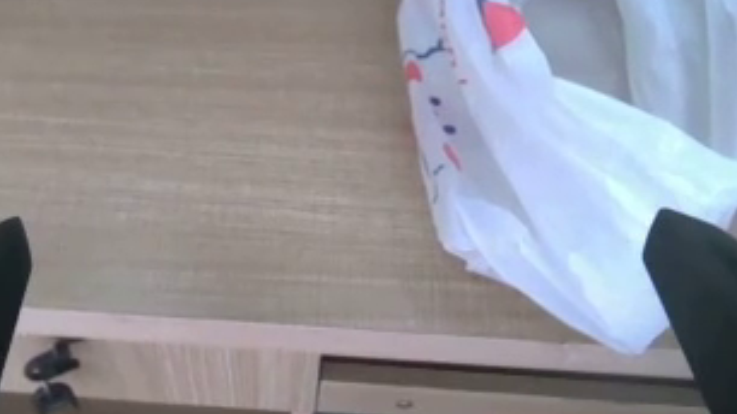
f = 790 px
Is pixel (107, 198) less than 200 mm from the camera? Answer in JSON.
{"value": false}
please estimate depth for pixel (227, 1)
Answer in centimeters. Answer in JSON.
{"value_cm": 53}
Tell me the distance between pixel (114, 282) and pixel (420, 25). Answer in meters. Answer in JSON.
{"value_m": 0.23}
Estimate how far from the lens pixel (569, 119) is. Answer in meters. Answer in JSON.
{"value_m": 0.33}
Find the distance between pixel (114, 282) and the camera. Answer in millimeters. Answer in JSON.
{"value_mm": 388}
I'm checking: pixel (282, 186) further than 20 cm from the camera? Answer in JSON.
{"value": true}
